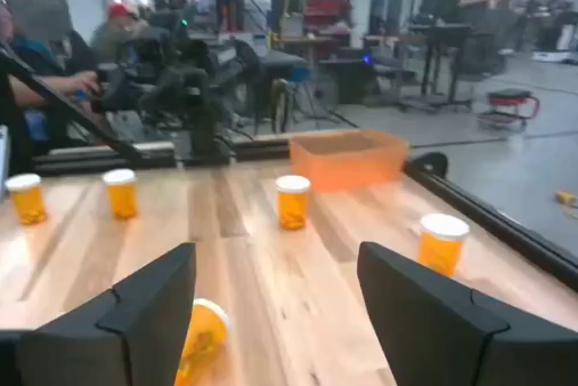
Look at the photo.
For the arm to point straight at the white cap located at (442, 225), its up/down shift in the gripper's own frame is 11.5 cm down.
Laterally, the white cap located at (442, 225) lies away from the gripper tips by 20.2 cm to the right.
